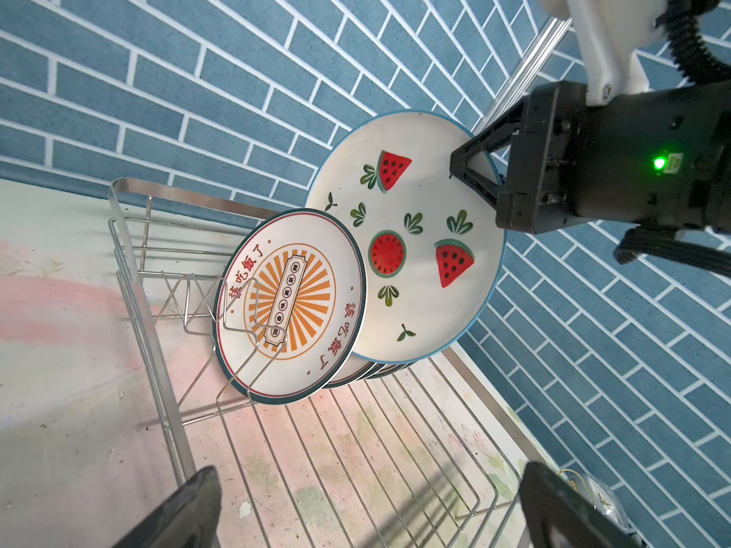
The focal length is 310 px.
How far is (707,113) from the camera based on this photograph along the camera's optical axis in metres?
0.106

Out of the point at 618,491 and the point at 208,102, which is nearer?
the point at 208,102

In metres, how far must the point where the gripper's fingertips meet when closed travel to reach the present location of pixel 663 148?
0.151

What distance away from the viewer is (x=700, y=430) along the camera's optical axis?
474 mm

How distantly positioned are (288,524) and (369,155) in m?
0.305

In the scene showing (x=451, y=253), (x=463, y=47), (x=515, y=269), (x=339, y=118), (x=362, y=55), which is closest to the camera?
(x=451, y=253)

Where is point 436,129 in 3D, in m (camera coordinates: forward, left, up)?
(0.251, -0.056, 0.106)

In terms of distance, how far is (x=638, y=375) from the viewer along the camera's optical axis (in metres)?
0.530

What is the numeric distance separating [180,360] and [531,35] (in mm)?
830

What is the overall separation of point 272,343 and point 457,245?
196mm

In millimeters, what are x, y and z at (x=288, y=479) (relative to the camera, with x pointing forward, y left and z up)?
(271, 71, -178)

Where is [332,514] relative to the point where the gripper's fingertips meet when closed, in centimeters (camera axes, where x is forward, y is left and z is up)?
(17.8, 3.1, -14.9)

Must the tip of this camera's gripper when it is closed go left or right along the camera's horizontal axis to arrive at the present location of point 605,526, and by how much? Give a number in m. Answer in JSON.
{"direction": "right", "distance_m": 0.051}

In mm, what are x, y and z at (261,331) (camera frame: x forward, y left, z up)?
(315, 107, -57)

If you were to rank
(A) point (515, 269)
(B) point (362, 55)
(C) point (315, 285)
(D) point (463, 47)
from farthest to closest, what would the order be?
(A) point (515, 269) > (D) point (463, 47) > (B) point (362, 55) > (C) point (315, 285)

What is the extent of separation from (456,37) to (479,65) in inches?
3.74

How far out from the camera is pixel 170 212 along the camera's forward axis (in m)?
0.500

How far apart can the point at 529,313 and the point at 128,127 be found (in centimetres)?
74.5

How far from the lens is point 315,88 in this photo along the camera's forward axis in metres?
0.498

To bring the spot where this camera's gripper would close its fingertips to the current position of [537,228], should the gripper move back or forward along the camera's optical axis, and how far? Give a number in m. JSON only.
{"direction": "forward", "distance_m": 0.058}

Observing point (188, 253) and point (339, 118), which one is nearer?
point (188, 253)

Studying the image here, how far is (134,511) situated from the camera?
0.664ft

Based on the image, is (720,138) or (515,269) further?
(515,269)

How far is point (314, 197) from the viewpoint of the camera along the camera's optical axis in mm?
313

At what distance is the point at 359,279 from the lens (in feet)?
0.911

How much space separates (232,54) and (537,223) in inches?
17.34

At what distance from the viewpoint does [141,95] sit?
39.5 cm
